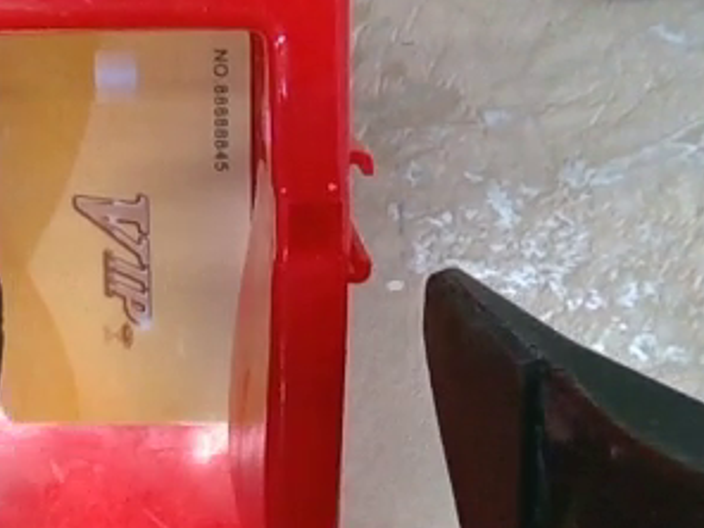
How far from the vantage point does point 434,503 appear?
0.222 metres

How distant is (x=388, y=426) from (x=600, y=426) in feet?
0.418

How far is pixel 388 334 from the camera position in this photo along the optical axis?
0.209m

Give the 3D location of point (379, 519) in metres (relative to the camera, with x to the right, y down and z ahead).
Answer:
(0.005, 0.058, 0.221)

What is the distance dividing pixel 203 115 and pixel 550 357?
0.101 m

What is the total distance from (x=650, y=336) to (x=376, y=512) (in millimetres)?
72

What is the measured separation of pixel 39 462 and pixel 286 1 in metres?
0.137

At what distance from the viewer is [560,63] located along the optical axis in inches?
7.74

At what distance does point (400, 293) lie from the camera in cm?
20.7

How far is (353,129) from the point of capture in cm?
19.5

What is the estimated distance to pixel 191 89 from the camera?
0.603 ft

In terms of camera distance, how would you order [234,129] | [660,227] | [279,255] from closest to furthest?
[279,255]
[234,129]
[660,227]

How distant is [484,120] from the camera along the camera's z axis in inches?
7.80

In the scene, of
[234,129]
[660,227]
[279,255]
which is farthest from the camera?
[660,227]

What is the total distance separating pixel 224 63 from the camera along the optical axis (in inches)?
7.20

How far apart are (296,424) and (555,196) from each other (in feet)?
0.327

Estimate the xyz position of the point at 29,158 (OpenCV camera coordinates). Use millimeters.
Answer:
(-66, -22, 184)

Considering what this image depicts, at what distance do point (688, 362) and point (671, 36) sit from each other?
0.071 m

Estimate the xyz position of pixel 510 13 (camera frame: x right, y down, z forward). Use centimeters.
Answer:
(3.2, -5.1, 19.3)

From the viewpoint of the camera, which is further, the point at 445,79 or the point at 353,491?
the point at 353,491

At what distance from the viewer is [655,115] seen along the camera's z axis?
20.2cm

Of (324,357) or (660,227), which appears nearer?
(324,357)

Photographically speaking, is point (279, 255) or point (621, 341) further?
point (621, 341)
